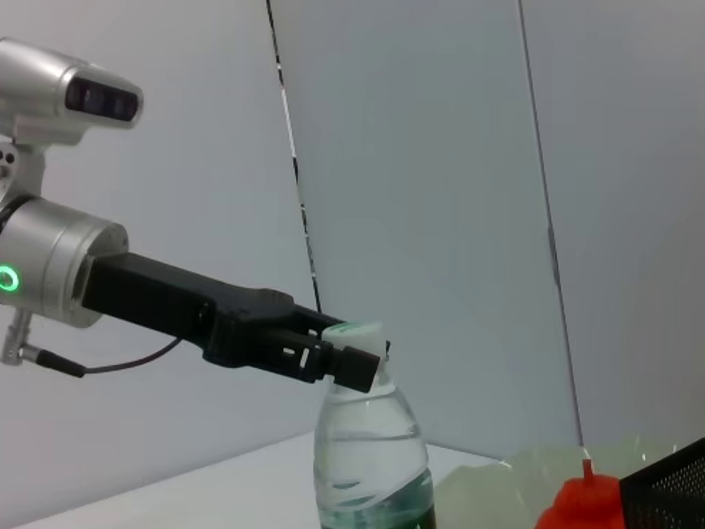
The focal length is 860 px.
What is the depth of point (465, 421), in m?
0.849
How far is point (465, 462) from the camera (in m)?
0.820
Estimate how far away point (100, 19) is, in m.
0.896
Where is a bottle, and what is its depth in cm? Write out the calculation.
Pixel: (375, 502)
Edge pixels: (314, 471), (427, 458)
Apparent size = sqrt((427 - 314)^2 + (471 - 458)^2) = 114 px
Physical size: about 6.0 cm
Depth = focal length * physical size / apparent size = 860 * 6.0 / 114 = 45.3 cm
